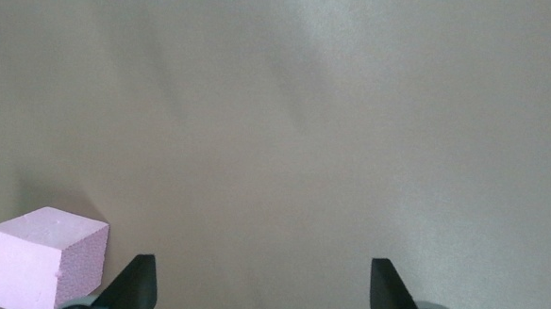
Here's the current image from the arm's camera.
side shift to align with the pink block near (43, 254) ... left by 0.167 m
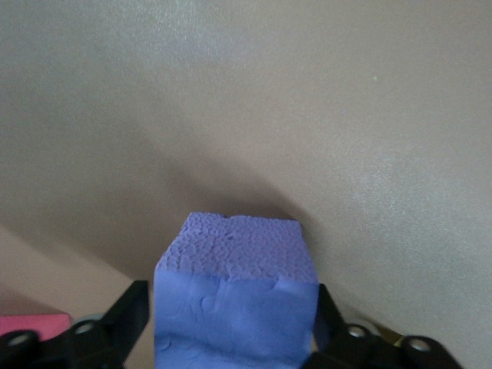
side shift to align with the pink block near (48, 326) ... left by 0.104 m
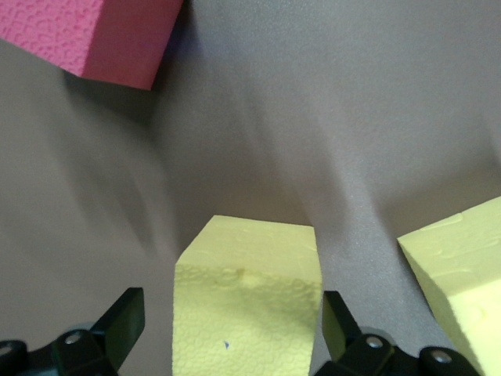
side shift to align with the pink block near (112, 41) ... left by 0.046 m
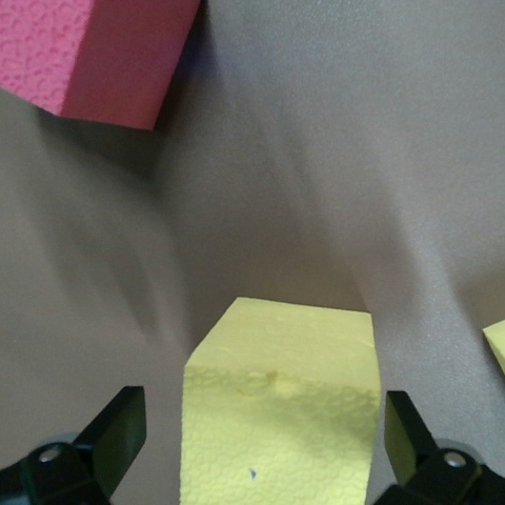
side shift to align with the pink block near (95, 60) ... left by 0.046 m
